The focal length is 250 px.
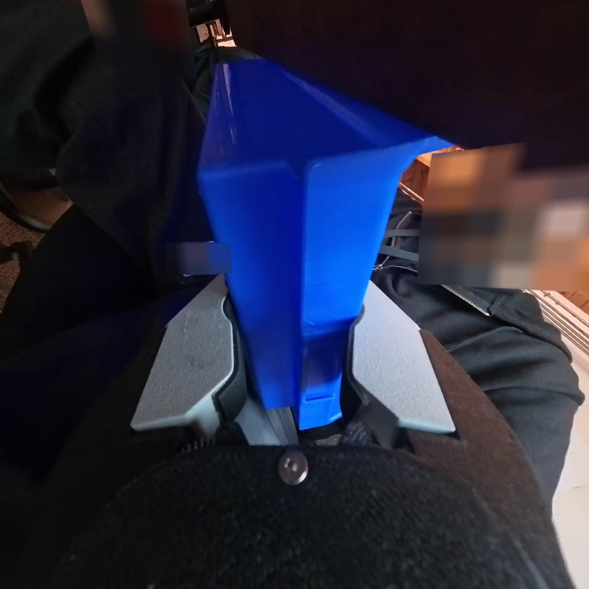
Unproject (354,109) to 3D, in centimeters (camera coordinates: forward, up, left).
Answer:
(7.5, 5.6, -1.8)

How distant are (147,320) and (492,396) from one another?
30.6cm

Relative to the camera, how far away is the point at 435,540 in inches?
1.61

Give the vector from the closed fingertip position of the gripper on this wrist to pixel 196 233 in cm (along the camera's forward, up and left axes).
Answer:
(11.0, 5.0, 10.4)

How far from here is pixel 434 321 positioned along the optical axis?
0.292 metres

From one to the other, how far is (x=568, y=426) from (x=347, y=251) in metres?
0.293

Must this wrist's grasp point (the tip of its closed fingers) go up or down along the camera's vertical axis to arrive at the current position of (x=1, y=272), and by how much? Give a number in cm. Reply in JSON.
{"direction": "up", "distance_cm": 3.7}

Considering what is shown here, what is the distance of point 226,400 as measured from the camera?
0.070m

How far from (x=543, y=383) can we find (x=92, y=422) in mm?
328

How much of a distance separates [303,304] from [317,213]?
3.3cm

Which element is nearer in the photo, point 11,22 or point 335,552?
point 335,552

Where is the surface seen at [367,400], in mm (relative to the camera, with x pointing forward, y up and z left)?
(67, -29, -20)

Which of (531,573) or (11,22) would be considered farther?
(11,22)

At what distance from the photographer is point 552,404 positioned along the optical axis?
218 mm

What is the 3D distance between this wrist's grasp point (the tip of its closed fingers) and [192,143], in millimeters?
195

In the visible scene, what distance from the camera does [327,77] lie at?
3.44 inches

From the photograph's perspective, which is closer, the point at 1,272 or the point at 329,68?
the point at 329,68

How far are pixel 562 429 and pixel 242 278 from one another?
303mm

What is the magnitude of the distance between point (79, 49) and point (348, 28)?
25.8 centimetres

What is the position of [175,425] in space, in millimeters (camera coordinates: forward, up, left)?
(61, -32, 29)

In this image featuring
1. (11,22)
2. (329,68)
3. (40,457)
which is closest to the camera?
(329,68)

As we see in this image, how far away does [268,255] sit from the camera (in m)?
0.078

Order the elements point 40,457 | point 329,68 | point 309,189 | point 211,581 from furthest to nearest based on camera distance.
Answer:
point 40,457 > point 329,68 > point 309,189 > point 211,581

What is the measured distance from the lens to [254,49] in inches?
6.66

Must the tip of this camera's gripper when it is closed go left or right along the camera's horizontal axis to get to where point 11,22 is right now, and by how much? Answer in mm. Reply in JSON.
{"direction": "left", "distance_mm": 204}

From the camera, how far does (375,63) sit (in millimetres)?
65

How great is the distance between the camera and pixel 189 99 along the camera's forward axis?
0.809ft
